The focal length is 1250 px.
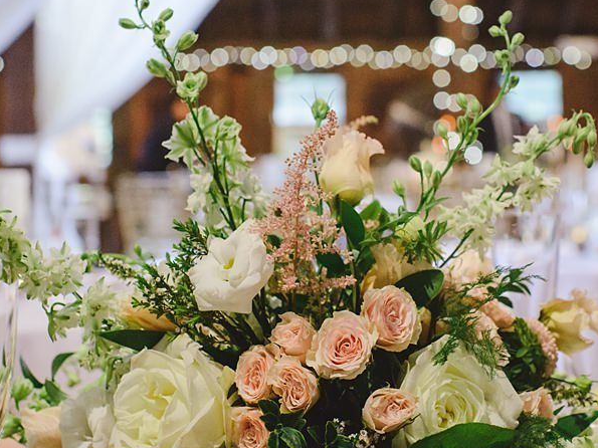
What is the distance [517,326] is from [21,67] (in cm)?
427

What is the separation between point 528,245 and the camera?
1.57 m

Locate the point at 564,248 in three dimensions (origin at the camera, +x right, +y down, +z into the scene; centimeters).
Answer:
(90, 8, 421)

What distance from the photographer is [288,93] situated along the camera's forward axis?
1438 centimetres

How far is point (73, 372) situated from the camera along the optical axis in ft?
4.15

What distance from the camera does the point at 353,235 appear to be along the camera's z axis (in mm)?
946

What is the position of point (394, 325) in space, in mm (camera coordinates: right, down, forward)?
(68, 73, 892)

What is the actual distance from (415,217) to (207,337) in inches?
7.4

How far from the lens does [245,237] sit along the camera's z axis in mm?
873

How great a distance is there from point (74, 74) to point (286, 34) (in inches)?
371

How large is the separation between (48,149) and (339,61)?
9383 millimetres

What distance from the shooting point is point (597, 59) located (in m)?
13.8

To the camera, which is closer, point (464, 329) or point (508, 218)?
point (464, 329)

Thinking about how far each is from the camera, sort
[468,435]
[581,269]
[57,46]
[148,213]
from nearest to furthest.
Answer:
[468,435]
[581,269]
[57,46]
[148,213]

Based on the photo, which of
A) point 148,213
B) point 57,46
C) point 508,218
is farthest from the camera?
point 148,213

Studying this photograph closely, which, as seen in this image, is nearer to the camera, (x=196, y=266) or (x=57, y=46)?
(x=196, y=266)

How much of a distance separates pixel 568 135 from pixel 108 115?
41.6 ft

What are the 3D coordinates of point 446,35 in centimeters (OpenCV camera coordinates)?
(163, -207, 1366)

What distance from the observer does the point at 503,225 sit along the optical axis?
1.34 meters

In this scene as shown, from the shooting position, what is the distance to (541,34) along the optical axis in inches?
543

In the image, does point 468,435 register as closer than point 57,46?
Yes

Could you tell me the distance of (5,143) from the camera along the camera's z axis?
5.10 m

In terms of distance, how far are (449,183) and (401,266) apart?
529 centimetres
